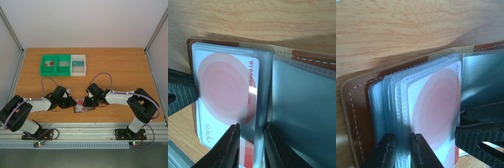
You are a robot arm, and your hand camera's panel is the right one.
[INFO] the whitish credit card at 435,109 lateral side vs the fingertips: Right
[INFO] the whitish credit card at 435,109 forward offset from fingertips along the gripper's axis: 2 centimeters
